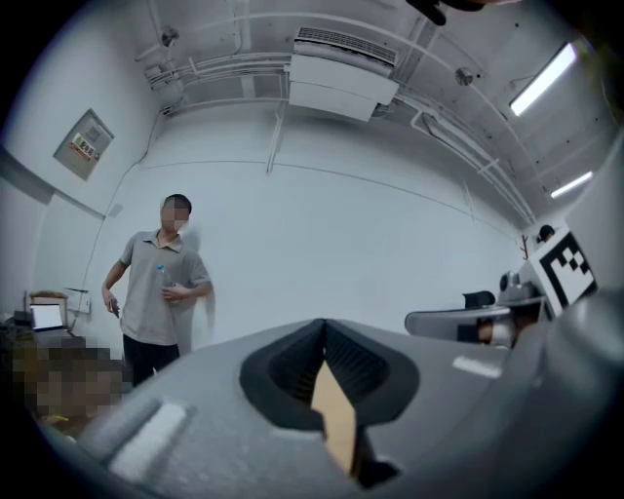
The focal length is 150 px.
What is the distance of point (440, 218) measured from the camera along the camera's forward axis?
129.2cm

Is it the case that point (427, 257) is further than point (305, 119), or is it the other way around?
point (305, 119)

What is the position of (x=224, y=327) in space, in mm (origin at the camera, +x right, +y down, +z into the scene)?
(-584, 510, 775)

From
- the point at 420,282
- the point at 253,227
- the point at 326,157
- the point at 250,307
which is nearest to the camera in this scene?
the point at 250,307

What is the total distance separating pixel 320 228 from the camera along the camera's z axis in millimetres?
1035

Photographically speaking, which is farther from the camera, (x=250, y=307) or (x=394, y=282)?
(x=394, y=282)

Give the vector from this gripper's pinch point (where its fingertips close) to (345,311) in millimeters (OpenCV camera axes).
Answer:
(183, 374, 820)

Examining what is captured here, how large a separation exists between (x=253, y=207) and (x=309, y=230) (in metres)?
0.437

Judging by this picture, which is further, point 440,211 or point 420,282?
point 440,211

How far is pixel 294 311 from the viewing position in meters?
0.880

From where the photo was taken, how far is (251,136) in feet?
3.706

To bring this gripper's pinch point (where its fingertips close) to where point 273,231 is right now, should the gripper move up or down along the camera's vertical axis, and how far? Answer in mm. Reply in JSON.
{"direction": "up", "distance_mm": 164}

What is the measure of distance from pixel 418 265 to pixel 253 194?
1.449 metres

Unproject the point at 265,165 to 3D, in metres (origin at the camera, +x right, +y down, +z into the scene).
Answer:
(-0.422, -0.680, 1.083)

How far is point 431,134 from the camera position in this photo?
107.8cm

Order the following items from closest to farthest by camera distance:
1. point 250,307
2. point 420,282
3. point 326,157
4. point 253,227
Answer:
point 250,307 < point 253,227 < point 420,282 < point 326,157

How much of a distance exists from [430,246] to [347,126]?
1.568 metres

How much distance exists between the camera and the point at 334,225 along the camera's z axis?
105.9 centimetres

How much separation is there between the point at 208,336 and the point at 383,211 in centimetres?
160.6

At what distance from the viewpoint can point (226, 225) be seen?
929 millimetres

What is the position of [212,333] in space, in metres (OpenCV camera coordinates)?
(-0.674, 0.555, 0.748)

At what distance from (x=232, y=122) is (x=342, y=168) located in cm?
127.1

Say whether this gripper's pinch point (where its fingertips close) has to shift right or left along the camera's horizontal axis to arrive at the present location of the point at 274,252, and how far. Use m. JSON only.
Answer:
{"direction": "left", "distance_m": 0.287}

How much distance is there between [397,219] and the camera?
117.3cm

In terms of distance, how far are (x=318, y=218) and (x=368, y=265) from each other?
1.627 feet

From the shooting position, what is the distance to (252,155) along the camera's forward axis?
1087mm

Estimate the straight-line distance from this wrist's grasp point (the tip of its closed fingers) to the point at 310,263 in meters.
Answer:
0.861
